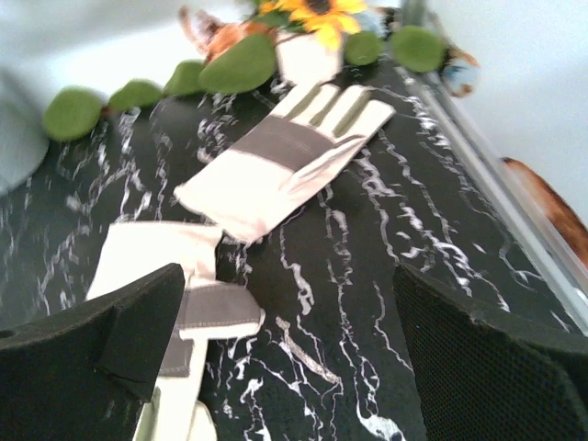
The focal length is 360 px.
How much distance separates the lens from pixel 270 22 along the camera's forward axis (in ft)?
1.43

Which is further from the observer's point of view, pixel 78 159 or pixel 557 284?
pixel 78 159

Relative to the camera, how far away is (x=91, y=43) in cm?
46.5

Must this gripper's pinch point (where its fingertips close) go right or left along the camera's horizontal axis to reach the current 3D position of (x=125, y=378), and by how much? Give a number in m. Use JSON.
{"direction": "left", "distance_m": 0.044}

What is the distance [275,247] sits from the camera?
36.3 centimetres

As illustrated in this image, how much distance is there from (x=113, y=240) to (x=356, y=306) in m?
0.26

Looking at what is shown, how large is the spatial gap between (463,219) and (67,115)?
516 millimetres

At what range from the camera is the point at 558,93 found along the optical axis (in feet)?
1.11

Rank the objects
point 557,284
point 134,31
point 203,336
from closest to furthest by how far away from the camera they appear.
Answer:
1. point 203,336
2. point 557,284
3. point 134,31

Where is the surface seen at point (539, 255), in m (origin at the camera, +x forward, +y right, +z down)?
(0.333, 0.229, 0.029)

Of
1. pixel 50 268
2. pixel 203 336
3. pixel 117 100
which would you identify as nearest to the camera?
pixel 203 336

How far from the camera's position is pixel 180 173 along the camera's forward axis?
1.434 feet

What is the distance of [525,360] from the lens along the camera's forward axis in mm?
66

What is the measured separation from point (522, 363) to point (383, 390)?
23.9 cm

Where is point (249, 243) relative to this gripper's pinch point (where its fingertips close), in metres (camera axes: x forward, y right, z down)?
(0.220, -0.044, -0.001)

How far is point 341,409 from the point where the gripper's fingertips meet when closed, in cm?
18.1

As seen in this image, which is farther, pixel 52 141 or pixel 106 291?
pixel 52 141

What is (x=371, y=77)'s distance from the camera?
491 mm

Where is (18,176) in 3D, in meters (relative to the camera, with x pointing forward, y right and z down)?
(0.456, -0.353, -0.061)

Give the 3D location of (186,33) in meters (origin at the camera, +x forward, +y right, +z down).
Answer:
(0.489, -0.147, -0.261)

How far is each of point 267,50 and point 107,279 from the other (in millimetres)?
349

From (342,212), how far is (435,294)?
0.891 feet

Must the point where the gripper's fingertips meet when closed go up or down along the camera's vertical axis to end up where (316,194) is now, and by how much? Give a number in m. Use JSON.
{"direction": "up", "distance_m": 0.052}

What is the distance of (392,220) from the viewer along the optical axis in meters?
0.36

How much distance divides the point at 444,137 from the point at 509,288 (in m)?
0.19

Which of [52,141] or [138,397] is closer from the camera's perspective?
[138,397]

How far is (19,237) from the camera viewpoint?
1.352 feet
